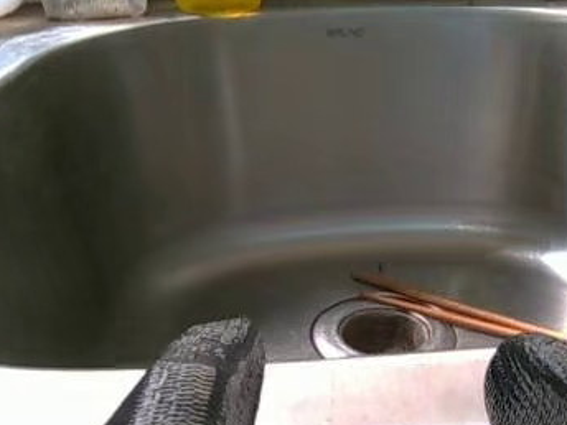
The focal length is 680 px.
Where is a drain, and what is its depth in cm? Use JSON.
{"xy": [356, 326], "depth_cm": 49.7}
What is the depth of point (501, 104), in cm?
52.9
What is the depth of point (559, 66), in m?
0.500
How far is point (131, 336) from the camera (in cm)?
44.0
